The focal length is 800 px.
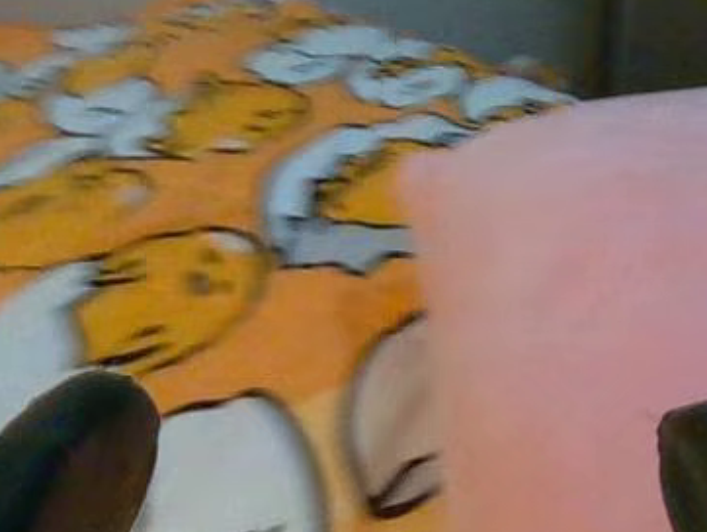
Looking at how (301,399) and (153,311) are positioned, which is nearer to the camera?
(301,399)

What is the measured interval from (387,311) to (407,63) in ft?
1.146

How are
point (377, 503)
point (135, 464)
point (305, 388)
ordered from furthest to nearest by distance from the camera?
point (305, 388), point (377, 503), point (135, 464)

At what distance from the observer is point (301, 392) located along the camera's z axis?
0.313 m

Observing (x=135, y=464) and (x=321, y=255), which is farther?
(x=321, y=255)

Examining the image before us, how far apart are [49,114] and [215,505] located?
0.491 m

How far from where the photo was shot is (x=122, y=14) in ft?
3.281

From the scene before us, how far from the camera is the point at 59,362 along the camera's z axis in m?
0.352

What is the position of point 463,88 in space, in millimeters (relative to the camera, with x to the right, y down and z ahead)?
(81, -127, 597)

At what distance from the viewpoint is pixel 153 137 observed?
57.4cm

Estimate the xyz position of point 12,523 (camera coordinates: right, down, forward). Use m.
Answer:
(-0.028, 0.021, 0.064)

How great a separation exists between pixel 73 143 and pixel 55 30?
328 mm

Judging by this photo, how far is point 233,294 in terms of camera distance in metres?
0.387

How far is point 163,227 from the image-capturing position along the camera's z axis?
451 millimetres

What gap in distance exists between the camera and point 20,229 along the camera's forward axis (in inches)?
18.65

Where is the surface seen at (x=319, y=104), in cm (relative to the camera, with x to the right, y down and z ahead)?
(-2.5, -11.7, 60.5)

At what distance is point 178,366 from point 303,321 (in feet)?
0.194

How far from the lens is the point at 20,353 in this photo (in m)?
0.363

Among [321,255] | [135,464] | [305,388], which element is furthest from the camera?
[321,255]

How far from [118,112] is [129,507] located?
58.2 cm

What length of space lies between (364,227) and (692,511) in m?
0.338

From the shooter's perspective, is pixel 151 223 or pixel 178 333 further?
pixel 151 223

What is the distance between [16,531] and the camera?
0.210ft
